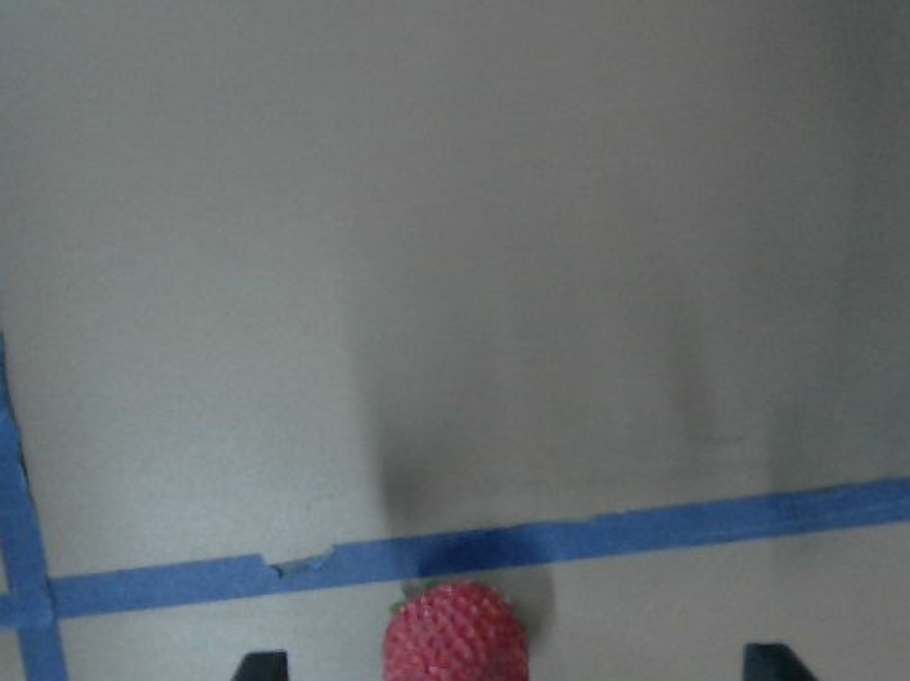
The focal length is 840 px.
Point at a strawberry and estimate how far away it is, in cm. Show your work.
Position in the image: (455, 663)
Endpoints: (383, 659), (527, 659)
Size in pixels = 527 - 383 = 144 px
Real size ≈ 3.0 cm
Depth = focal length · real size / size in pixels = 840 · 3.0 / 144 = 17.5 cm
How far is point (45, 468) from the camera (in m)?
0.19
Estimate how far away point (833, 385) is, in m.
0.18
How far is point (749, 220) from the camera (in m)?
0.18
